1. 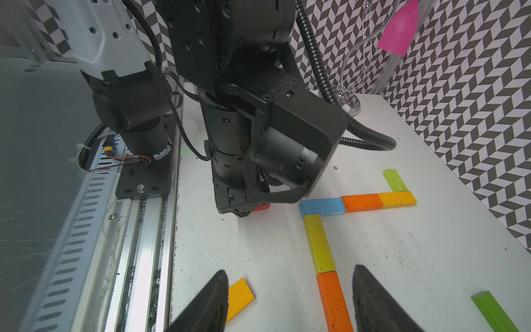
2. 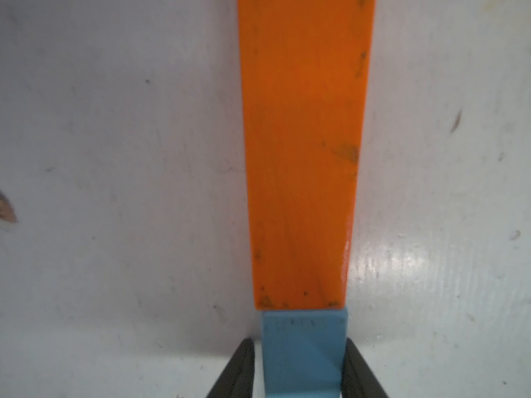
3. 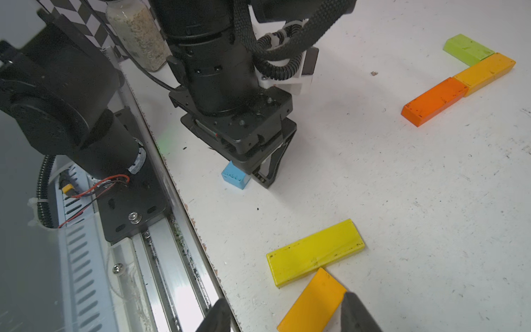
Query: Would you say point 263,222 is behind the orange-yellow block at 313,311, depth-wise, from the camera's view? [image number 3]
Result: Yes.
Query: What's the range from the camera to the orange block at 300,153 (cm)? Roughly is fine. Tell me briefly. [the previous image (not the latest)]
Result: The depth is 6 cm.
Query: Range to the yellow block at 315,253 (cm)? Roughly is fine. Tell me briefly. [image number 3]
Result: The camera is 22 cm from the yellow block at 315,253.
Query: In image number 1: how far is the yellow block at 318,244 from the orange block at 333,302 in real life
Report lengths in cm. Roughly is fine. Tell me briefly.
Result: Approximately 7 cm.
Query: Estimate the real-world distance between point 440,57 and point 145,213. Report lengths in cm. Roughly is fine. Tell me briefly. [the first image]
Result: They're about 84 cm apart.
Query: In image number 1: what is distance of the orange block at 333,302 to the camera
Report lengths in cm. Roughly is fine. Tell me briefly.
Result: Depth: 25 cm.
